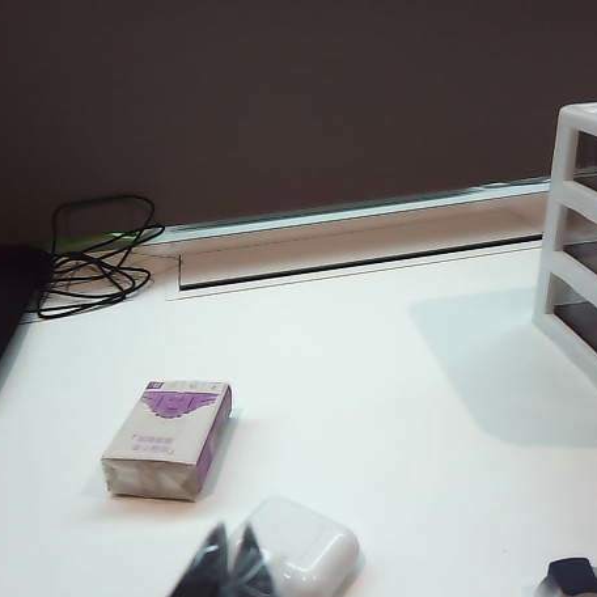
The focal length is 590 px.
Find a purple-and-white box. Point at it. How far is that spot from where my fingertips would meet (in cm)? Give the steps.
Where the fingertips would meet: at (233, 554), depth ≈ 9.5 cm
Purple-and-white box: at (159, 457), depth ≈ 32.0 cm
Forward = object depth - fingertip depth = 32.0 - 9.5 = 22.5 cm
Right of the fingertips ≈ -6.2 cm
Down from the fingertips ≈ 3.8 cm
Straight-line distance = √(forward² + right² + down²) = √(22.5² + (-6.2)² + 3.8²) = 23.6 cm
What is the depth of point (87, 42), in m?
0.574
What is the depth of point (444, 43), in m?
0.611
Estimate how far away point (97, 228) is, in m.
0.665
